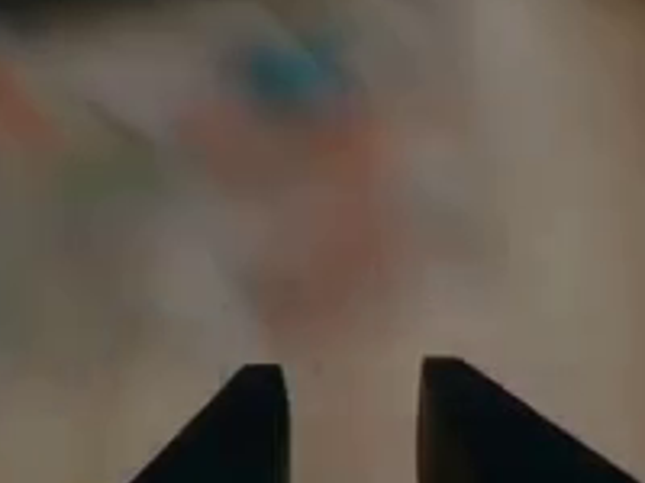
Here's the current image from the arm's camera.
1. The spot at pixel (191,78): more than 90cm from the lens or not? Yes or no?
no
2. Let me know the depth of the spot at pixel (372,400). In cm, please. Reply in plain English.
Measured from the camera, the spot at pixel (372,400) is 29.8cm away.
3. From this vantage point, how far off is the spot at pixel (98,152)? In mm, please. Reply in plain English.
The spot at pixel (98,152) sits 389mm from the camera.
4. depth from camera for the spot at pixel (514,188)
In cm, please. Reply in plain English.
The range from the camera to the spot at pixel (514,188) is 32.9cm.
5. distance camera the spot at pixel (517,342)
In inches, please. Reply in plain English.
Relative to the camera, the spot at pixel (517,342) sits at a depth of 11.7in.
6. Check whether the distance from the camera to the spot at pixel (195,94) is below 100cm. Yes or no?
yes
